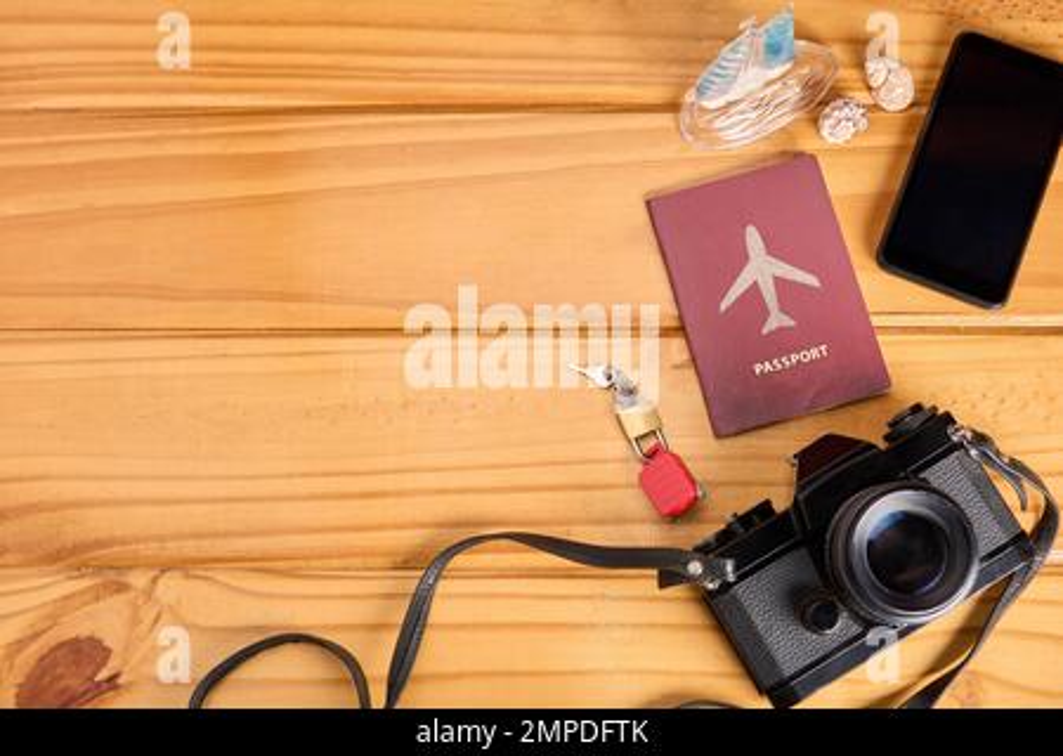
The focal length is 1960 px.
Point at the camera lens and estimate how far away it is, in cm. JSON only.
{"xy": [901, 554], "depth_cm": 90.6}
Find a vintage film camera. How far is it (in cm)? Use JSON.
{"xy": [861, 554], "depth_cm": 89.4}
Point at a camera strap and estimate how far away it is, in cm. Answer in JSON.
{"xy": [664, 575], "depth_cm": 93.1}
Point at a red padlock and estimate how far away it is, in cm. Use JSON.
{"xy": [669, 483], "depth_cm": 95.2}
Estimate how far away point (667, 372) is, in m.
0.970
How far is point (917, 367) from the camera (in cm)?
97.1
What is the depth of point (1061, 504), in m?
0.961
